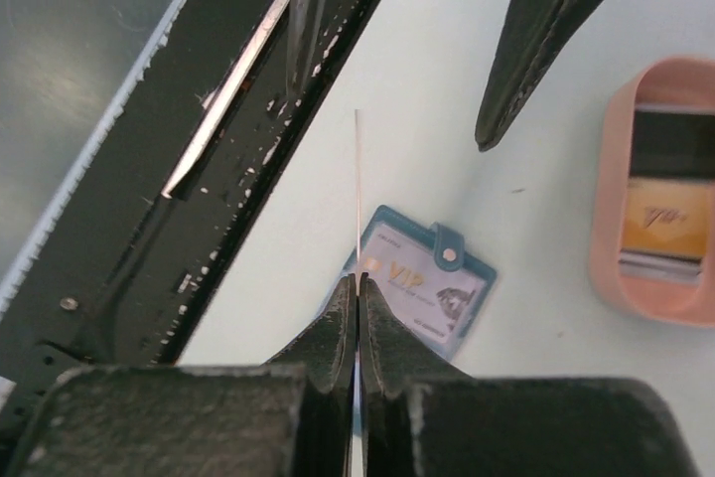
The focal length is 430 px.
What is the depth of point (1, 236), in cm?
31.9
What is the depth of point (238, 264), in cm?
32.6
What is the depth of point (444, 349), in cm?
31.5
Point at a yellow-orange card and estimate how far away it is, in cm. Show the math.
Position in the image: (666, 211)
Edge pixels: (663, 254), (671, 180)
Size in the image = sqrt((671 - 663)^2 + (254 - 180)^2) = 74 px
Real size: about 5.7 cm
Distance = focal length * real size / size in the image = 430 * 5.7 / 74 = 33.1 cm
